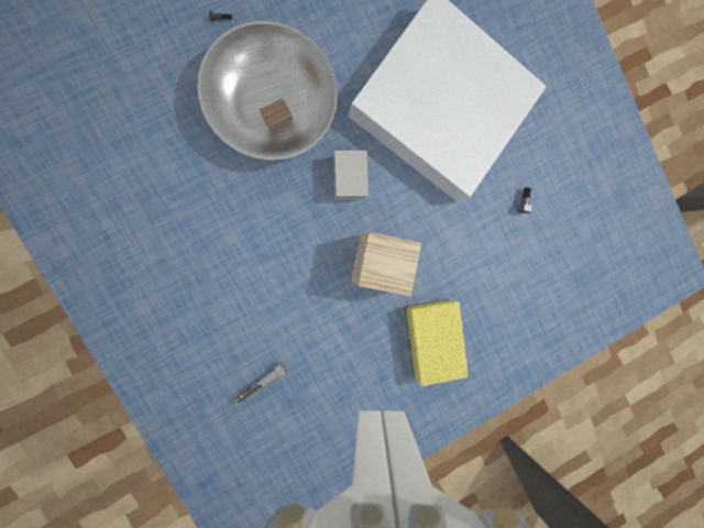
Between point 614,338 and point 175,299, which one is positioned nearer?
point 175,299

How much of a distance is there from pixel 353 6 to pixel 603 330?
1.741 feet

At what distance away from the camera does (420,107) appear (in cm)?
38.1

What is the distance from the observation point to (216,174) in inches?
15.31

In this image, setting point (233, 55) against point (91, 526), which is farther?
point (91, 526)

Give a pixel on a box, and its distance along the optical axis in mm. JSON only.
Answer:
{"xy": [447, 99], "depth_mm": 385}

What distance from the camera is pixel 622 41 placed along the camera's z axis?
4.661ft

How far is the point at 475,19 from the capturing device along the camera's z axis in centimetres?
42.5

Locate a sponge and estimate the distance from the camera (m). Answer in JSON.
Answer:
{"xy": [436, 341], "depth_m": 0.402}

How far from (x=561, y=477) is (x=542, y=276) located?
1489mm

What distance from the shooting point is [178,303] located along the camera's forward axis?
0.39m

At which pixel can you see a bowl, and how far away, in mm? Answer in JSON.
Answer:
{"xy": [263, 79], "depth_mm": 389}

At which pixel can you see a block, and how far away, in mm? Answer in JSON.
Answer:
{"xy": [350, 175], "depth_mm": 383}

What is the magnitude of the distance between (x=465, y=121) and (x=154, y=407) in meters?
0.49

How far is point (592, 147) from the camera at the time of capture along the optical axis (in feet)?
1.48

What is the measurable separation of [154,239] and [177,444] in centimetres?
24.0

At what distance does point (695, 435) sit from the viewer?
60.25 inches

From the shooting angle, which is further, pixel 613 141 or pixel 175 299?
pixel 613 141

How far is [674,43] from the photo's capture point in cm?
145.5

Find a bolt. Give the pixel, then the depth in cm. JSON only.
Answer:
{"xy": [262, 383], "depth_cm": 39.1}

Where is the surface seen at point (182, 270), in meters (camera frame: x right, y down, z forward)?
(-0.195, 0.007, 0.387)

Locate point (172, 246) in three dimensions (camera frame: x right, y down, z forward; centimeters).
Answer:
(-20.5, -1.9, 38.5)
